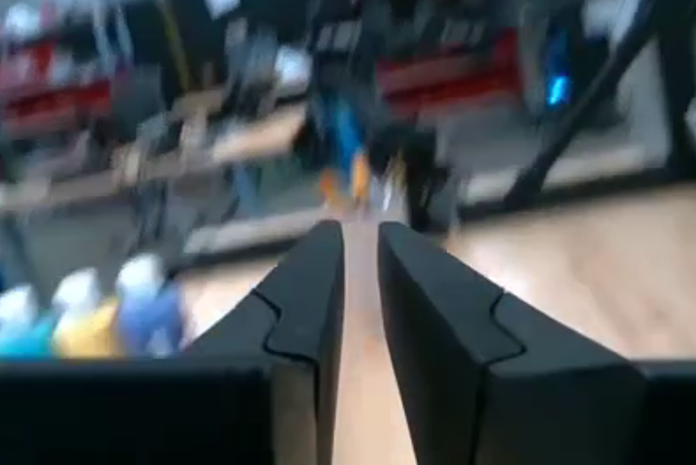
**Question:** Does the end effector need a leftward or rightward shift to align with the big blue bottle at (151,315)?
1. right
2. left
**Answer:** 2.

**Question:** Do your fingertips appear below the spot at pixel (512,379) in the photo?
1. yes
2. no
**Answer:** 2.

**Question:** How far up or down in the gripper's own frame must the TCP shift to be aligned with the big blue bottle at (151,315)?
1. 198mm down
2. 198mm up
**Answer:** 1.

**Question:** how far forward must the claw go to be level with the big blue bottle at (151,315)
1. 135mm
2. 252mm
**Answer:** 2.

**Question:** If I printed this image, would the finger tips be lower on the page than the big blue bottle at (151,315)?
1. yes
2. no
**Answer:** 2.

